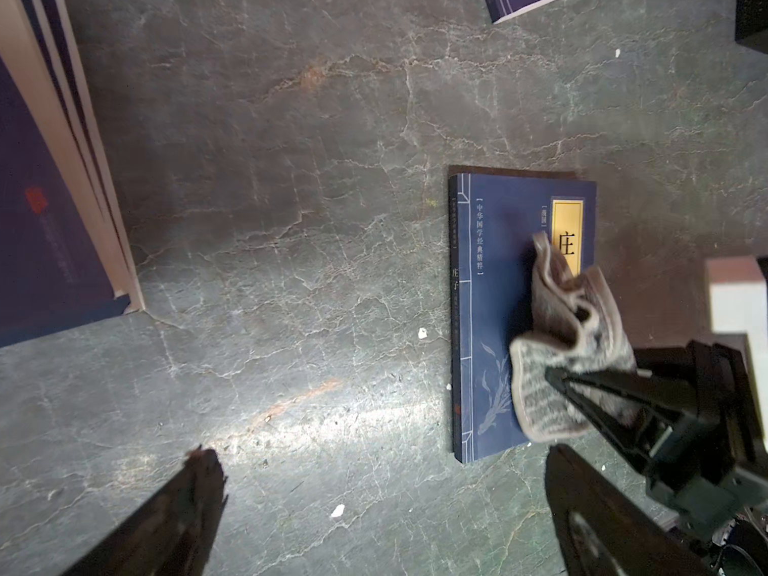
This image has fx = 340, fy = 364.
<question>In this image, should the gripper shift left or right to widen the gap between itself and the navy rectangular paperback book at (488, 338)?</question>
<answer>left</answer>
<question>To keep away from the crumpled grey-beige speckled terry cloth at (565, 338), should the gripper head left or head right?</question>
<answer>left</answer>
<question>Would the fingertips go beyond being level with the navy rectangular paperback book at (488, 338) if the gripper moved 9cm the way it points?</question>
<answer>no</answer>
